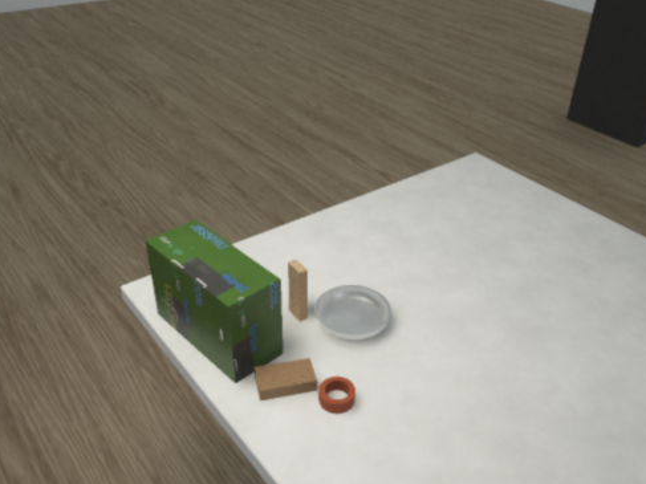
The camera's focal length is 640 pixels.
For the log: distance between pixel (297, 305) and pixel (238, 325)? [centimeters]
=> 15.5
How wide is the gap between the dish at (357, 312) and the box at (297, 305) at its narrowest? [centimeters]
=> 1.0
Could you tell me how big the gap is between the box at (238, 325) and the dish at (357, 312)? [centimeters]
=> 6.7
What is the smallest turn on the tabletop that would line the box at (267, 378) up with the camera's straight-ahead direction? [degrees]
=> 76
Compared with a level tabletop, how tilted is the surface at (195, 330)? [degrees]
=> 90
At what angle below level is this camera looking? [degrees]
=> 35
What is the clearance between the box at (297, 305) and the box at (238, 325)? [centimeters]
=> 6.1
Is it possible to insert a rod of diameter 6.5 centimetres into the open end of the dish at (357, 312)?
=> yes
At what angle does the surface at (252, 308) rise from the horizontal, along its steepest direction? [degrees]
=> 90
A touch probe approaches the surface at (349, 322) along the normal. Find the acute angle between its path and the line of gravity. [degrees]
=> 0
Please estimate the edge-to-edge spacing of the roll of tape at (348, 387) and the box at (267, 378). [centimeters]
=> 0.6
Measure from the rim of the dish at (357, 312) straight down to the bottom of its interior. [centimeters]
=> 1.8
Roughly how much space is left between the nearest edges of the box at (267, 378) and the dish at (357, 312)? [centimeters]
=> 6.0
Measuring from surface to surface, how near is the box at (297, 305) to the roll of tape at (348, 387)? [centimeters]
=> 13.5
